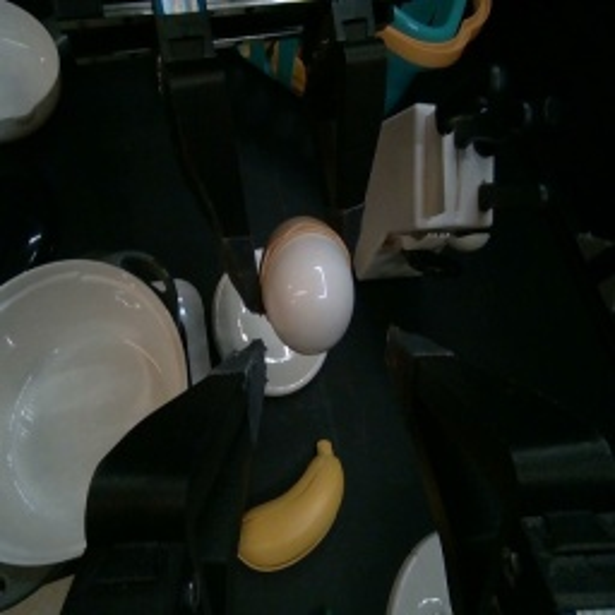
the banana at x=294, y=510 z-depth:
258 mm.
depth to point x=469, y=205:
282 mm.
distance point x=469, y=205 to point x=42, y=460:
311 mm.
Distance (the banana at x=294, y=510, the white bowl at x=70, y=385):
159 mm.
